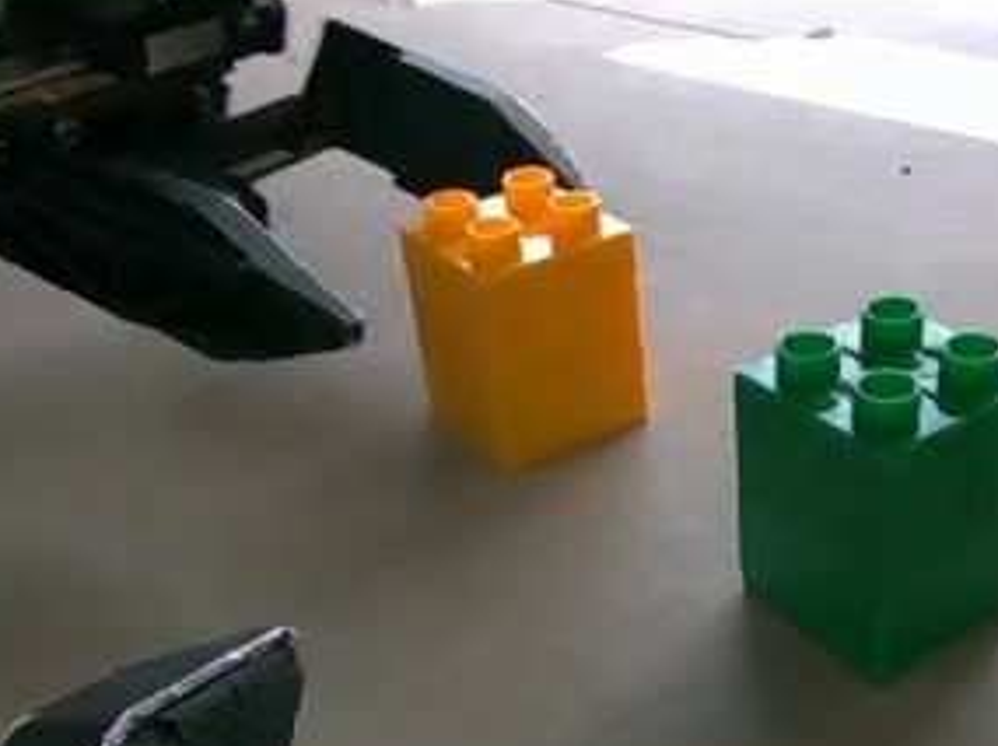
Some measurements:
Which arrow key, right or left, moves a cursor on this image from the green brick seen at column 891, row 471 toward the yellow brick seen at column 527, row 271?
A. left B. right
A.
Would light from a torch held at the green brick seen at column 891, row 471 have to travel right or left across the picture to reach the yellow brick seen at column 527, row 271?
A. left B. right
A.
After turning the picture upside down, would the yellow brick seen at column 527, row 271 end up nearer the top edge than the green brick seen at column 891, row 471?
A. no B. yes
A.
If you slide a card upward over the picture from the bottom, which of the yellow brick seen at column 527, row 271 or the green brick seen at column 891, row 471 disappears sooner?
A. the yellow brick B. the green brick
B.
